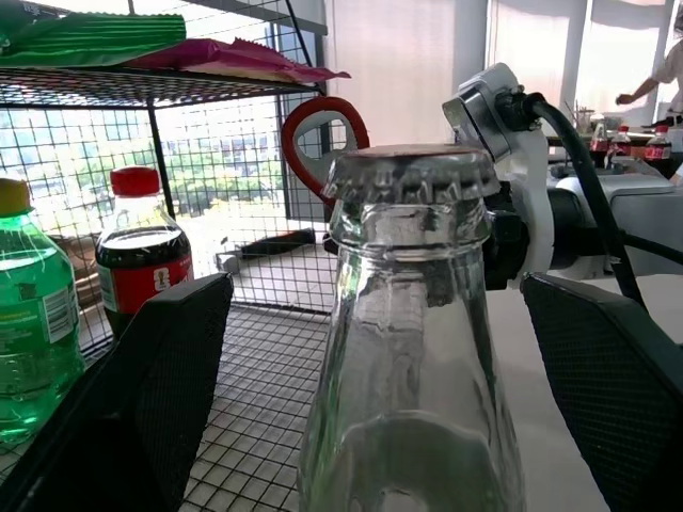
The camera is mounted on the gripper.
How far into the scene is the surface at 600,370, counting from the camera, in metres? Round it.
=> I'd estimate 0.07 metres.
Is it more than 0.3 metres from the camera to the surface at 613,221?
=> no
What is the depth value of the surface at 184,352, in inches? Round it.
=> That's 3 inches.
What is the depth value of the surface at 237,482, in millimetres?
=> About 218 millimetres from the camera.
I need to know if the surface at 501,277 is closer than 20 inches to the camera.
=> yes
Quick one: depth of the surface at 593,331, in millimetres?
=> Roughly 74 millimetres from the viewpoint.
